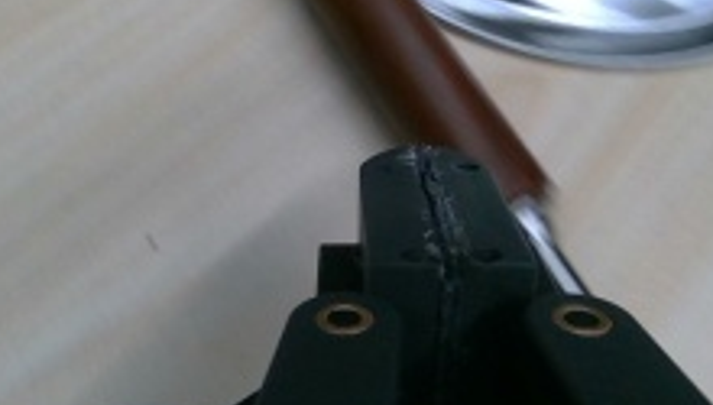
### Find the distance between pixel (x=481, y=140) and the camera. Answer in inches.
4.4

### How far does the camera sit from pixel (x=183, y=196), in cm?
13.6

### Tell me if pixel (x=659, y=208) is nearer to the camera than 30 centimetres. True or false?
True

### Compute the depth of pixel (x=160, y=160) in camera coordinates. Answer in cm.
13.8

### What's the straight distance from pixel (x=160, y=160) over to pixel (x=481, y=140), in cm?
6.4

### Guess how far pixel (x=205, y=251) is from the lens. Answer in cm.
13.2

